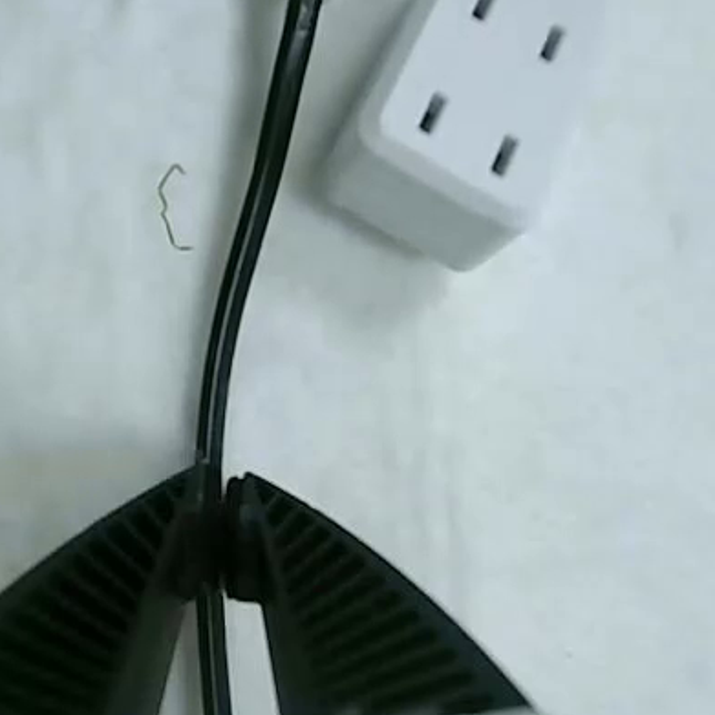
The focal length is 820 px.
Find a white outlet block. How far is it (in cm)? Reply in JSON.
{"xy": [467, 108], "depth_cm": 11.5}
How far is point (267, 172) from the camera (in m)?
0.132
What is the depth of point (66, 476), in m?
0.131
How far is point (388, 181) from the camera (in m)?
0.116
